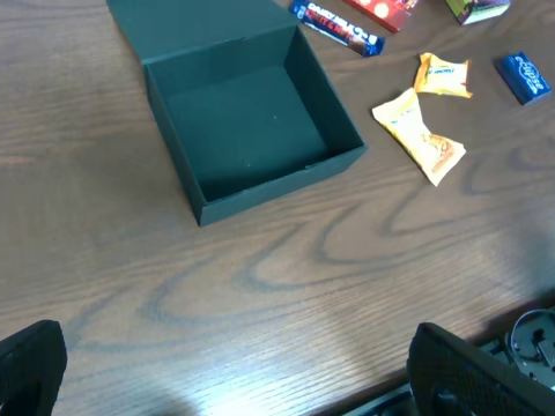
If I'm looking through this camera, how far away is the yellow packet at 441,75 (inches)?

Around 21in.

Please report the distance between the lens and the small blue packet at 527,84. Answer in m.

Around 0.54m.

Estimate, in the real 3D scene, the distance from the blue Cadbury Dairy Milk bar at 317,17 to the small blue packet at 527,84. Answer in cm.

Straight line: 32cm.

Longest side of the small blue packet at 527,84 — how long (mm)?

I'd guess 78mm.

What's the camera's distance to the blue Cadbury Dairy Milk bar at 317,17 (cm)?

54cm from the camera.

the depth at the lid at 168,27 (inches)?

I'd estimate 18in.

